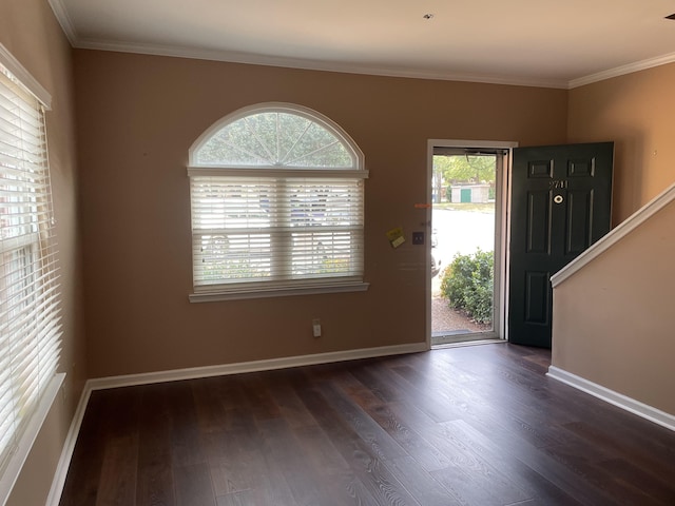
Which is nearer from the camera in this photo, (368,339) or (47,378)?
(47,378)

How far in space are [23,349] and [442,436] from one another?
7.38 feet

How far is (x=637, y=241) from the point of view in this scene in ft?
10.6

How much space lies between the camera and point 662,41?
12.0 ft

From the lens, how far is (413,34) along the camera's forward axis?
3443mm

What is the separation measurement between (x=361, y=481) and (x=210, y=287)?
2.05m

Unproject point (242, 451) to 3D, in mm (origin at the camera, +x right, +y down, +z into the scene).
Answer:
(-545, 1135, 2811)

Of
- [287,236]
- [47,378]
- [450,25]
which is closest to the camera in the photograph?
[47,378]

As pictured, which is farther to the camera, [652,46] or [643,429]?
[652,46]

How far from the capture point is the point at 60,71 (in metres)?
2.99

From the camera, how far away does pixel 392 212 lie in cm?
445

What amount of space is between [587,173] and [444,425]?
279 centimetres

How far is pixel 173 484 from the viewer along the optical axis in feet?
8.16

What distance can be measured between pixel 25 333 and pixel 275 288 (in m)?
2.28

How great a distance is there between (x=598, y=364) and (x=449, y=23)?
102 inches

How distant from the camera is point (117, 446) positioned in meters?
2.88

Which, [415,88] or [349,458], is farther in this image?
[415,88]

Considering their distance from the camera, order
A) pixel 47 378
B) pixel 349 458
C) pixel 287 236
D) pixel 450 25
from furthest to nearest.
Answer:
pixel 287 236 → pixel 450 25 → pixel 349 458 → pixel 47 378

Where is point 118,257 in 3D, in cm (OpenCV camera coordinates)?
(-165, 4, 372)

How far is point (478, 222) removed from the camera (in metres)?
5.05

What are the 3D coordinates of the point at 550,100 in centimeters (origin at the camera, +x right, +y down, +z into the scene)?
(211, -151, 488)

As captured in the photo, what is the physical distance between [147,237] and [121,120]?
883 mm

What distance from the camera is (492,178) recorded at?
197 inches
